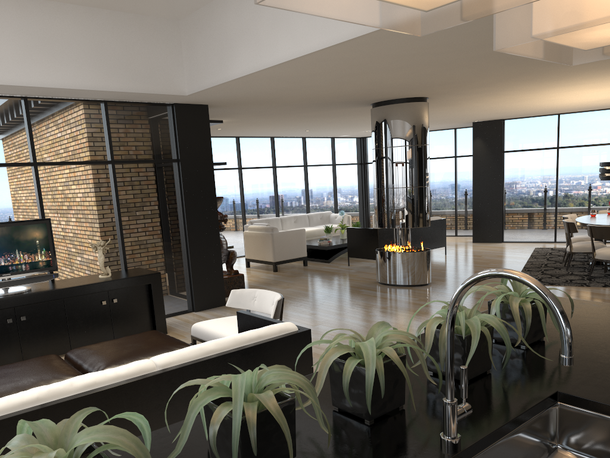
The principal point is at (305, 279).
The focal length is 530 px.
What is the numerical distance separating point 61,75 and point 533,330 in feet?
17.2

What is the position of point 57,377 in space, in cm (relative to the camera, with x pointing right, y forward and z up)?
(-168, 358, -66)

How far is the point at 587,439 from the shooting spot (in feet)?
4.65

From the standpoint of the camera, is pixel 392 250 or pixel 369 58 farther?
pixel 392 250

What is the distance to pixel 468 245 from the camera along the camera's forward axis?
39.3 feet

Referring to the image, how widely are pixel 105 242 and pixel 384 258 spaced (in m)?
4.02

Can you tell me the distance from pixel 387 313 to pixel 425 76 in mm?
2782

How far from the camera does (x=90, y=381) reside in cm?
255

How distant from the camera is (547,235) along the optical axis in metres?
11.6

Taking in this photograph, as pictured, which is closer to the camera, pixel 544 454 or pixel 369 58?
pixel 544 454

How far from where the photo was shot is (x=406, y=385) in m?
1.56

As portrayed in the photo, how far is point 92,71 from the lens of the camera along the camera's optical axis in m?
5.48

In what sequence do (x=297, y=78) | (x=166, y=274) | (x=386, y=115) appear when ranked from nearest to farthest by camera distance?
(x=297, y=78), (x=166, y=274), (x=386, y=115)

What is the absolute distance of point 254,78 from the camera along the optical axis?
540cm

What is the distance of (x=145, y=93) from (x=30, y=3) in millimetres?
1313

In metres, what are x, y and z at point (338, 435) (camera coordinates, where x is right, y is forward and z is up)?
(0.08, 1.28, -0.38)

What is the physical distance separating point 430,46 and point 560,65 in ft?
6.95

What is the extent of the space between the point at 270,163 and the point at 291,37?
8.07 metres

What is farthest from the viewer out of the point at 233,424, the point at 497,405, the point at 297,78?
the point at 297,78

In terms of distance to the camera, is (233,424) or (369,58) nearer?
(233,424)

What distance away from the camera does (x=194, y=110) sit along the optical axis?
685cm

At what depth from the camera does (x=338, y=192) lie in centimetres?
1414

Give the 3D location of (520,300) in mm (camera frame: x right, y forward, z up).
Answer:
(750, 1827, -72)
